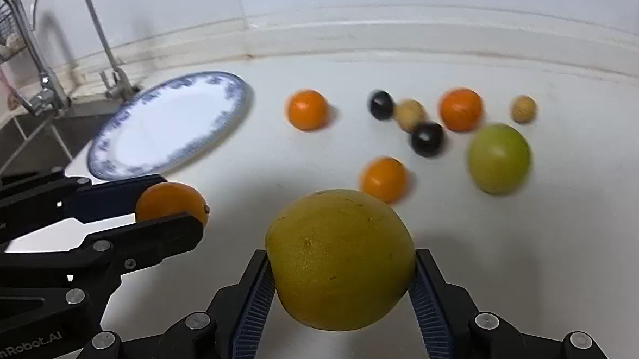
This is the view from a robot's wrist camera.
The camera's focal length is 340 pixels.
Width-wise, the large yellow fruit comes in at 4.4cm.
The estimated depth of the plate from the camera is 35.9cm.
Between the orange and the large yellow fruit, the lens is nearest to the large yellow fruit.
